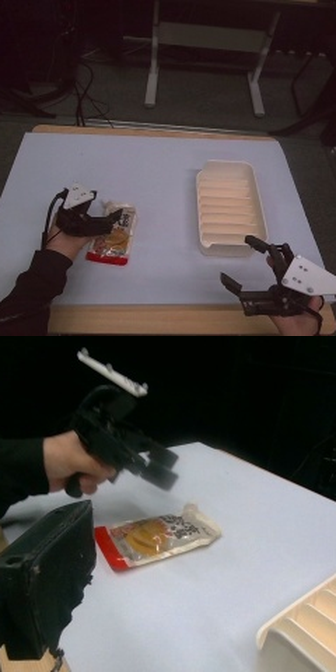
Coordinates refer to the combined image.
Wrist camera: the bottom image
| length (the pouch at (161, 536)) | 6 in |
